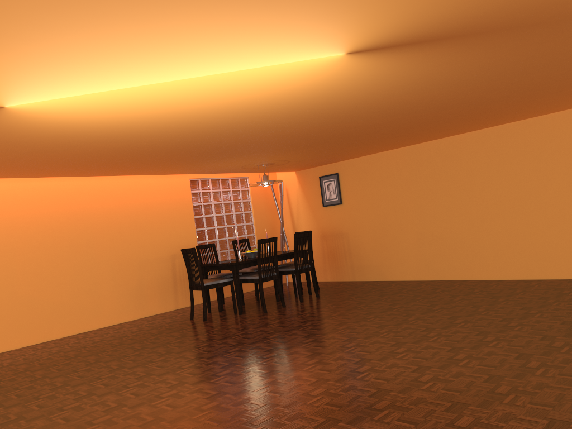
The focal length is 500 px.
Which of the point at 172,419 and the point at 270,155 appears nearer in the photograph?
the point at 172,419

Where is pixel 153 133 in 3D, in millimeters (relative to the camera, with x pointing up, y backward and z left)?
(596, -3658, 975)

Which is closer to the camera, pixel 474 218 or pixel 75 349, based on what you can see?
pixel 75 349

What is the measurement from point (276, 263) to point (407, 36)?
143 inches

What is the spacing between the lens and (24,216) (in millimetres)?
5295

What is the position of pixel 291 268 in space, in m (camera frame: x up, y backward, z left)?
(-0.64, -5.86, -0.06)

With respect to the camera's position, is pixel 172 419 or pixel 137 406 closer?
pixel 172 419

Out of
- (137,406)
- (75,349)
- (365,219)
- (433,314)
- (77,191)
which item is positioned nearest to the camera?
(137,406)

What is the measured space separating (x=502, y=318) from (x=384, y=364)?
4.31ft

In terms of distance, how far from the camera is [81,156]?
4.20m

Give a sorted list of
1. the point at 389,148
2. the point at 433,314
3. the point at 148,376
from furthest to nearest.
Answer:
the point at 389,148 > the point at 433,314 > the point at 148,376

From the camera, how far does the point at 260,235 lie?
7.63m

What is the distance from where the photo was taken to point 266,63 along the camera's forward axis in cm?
241

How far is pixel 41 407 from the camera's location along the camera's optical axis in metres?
3.05

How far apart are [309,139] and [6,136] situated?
2.59m

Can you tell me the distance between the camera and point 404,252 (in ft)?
21.1

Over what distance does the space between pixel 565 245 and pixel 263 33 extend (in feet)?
14.4

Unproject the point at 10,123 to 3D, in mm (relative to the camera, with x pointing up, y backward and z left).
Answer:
(530, -2892, 1609)

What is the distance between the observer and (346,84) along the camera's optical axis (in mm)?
2954

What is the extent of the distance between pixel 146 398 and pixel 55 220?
3250mm

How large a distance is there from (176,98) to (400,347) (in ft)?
7.13

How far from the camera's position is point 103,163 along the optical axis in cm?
467

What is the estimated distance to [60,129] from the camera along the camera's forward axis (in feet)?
10.5
